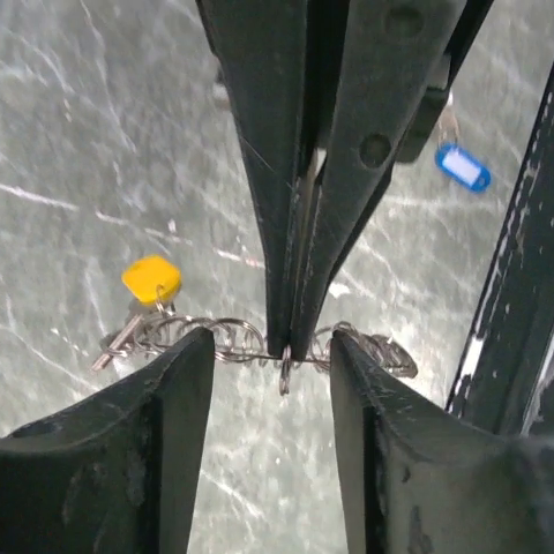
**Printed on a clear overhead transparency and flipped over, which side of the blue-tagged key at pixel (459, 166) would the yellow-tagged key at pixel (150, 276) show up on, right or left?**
right

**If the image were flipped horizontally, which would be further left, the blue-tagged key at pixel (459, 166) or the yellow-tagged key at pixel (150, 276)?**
the blue-tagged key

